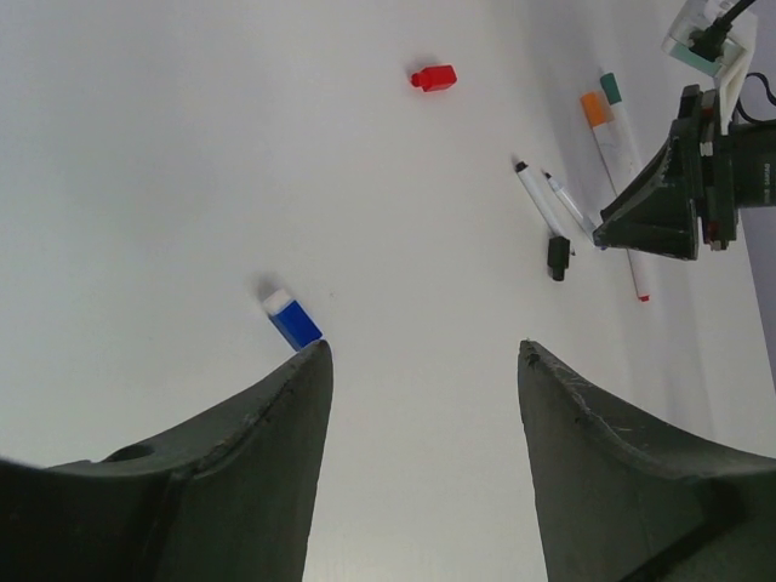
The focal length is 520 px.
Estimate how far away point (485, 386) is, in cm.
33.7
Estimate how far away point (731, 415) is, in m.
0.557
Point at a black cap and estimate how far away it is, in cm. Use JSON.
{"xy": [557, 243], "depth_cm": 40.1}
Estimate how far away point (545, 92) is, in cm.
44.1
